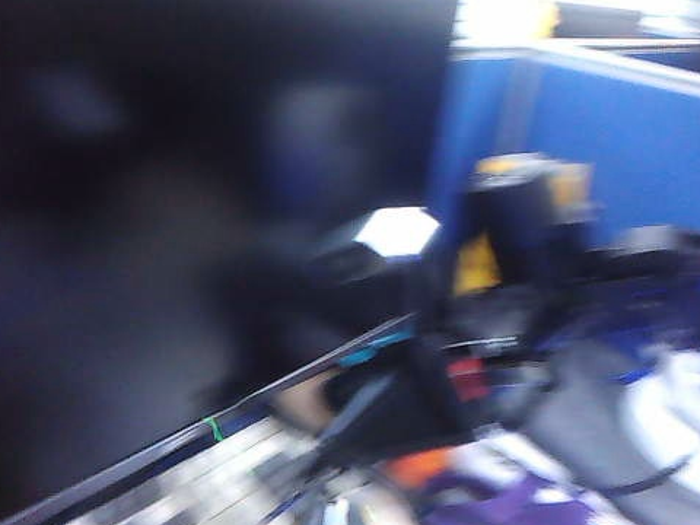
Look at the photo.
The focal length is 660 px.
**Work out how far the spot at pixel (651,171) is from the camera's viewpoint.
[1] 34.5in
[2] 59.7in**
1

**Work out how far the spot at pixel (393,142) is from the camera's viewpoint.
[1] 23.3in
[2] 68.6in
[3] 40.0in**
1

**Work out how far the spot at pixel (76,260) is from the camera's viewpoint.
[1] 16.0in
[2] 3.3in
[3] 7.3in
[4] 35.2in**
1

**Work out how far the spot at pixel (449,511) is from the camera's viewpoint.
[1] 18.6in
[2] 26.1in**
2

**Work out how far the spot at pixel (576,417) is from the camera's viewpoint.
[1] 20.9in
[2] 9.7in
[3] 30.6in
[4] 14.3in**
3

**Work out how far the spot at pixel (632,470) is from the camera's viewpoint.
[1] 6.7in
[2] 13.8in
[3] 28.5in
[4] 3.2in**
3

